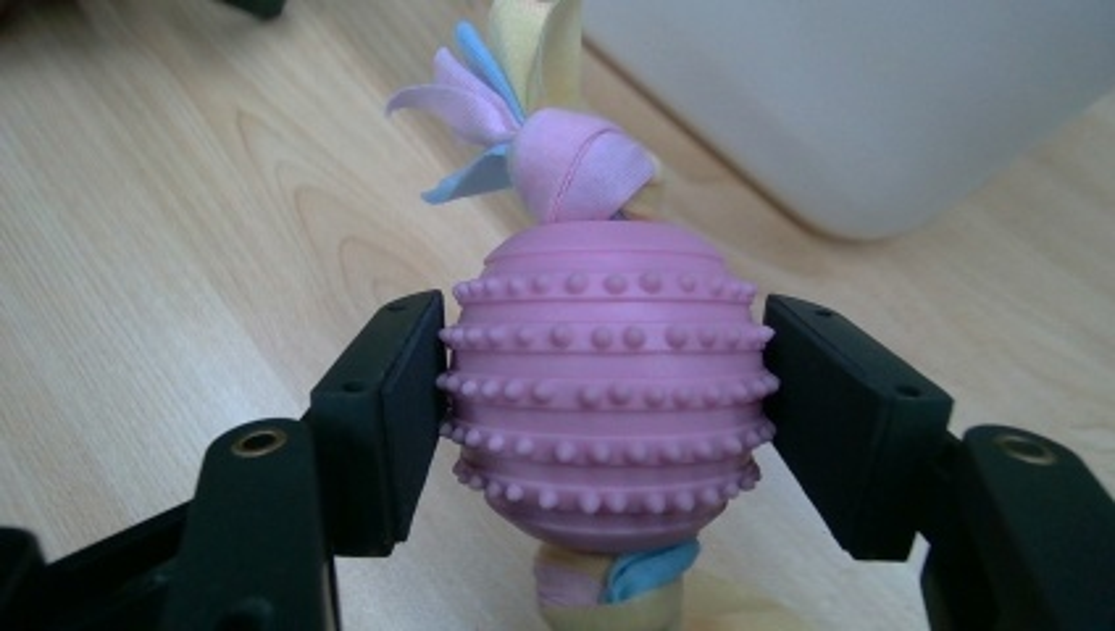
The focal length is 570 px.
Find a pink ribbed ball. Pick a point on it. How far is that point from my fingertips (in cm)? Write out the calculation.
Where the fingertips would meet: pixel (601, 348), depth ≈ 11.2 cm
Pink ribbed ball: pixel (606, 382), depth ≈ 7.5 cm
Ahead = object depth - fingertip depth = 7.5 - 11.2 = -3.7 cm
Right of the fingertips ≈ -0.2 cm
Down from the fingertips ≈ 0.2 cm
Distance = sqrt(ahead^2 + right^2 + down^2) = sqrt((-3.7)^2 + (-0.2)^2 + 0.2^2) = 3.7 cm
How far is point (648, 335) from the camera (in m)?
0.076
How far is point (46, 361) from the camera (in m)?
0.195
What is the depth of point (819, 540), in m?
0.178
